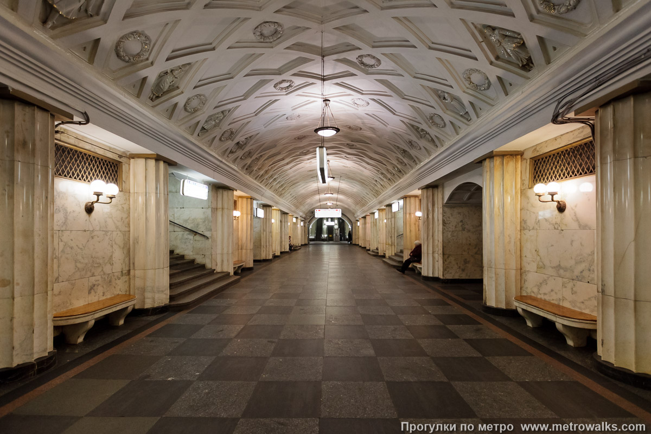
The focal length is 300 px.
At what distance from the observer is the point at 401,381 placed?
3.28m

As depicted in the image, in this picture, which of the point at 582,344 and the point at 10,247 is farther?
the point at 582,344

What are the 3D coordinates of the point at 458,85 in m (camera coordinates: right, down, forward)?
(2.48, -2.45, 5.64)

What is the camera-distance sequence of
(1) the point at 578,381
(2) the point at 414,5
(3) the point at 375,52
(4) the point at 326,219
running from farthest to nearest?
(4) the point at 326,219 > (3) the point at 375,52 > (2) the point at 414,5 > (1) the point at 578,381

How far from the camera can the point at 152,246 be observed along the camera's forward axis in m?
6.07

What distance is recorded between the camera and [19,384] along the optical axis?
324 cm

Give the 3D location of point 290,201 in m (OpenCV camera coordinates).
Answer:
(-2.73, -1.21, 23.67)

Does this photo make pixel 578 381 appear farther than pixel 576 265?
No

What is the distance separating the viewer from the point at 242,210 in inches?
516

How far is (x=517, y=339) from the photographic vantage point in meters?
4.61

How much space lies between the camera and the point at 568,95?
12.5 ft

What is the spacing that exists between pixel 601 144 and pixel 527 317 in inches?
121

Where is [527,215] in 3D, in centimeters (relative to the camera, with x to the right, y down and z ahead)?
(383, -3, 574)

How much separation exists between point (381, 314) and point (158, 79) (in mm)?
5791

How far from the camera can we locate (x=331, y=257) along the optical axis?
61.5 ft

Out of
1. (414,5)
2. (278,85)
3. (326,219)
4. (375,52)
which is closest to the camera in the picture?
(414,5)

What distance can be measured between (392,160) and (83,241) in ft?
33.8

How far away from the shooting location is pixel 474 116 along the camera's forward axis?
6.10 m

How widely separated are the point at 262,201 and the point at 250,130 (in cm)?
665

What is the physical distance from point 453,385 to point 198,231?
861 cm

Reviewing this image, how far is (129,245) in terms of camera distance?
6035mm

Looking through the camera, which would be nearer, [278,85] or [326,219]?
[278,85]

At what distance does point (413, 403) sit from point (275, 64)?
600cm
